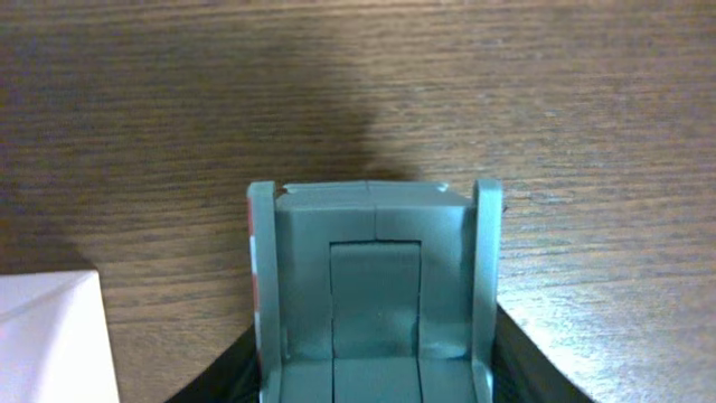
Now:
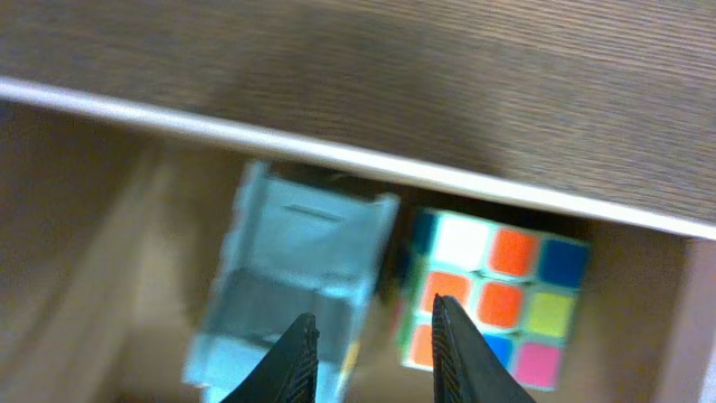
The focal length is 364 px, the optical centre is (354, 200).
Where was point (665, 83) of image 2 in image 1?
[224, 33]
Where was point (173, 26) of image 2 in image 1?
out of view
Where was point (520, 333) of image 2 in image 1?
out of view
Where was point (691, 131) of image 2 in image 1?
[287, 95]
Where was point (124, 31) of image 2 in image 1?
out of view
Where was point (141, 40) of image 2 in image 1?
out of view
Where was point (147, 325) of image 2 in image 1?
out of view
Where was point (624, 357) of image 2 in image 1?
out of view
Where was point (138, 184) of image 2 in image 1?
out of view
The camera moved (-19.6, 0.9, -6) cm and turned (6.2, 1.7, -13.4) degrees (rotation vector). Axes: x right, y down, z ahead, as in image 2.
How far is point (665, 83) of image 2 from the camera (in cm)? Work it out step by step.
Same point in image 1: (224, 33)
Lens distortion: small
Without the rotation = (224, 33) rotated by (-6.2, -1.7, 13.4) degrees = (255, 52)
Parallax in x = 255 - 665 = -410 px
Pixels from centre = 255 - 354 = -99 px
Depth = (focal length * move right - pixels from centre * move ahead) / parallax = (364 * (-19.6) - (-99) * (-6)) / (-410) = (-7134.4 - 594) / (-410) = -7728.4 / (-410) = 18.8 cm
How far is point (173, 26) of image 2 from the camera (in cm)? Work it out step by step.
Same point in image 1: out of view, so can't triangulate
Depth ~ 17.4 cm
